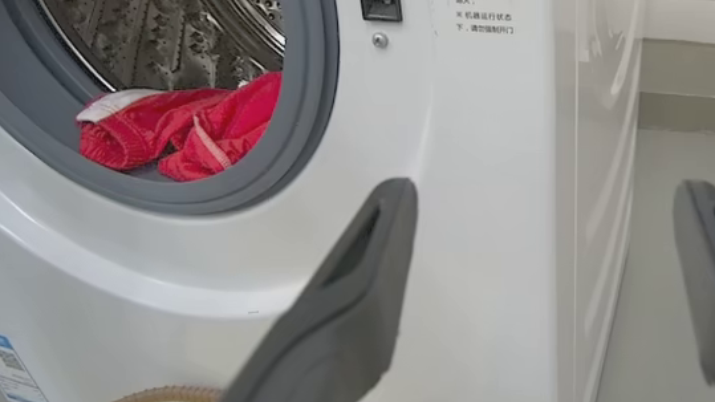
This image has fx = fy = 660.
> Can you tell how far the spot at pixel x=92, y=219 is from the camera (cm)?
57.3 cm
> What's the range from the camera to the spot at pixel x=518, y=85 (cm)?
31.3 cm
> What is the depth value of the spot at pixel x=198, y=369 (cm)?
59.1 cm
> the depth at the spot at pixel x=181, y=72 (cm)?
72.8 cm
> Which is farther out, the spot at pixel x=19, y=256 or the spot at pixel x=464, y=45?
The spot at pixel x=19, y=256
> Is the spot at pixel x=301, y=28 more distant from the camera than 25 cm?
Yes
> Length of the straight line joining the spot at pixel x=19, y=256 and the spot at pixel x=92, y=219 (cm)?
8.0 cm
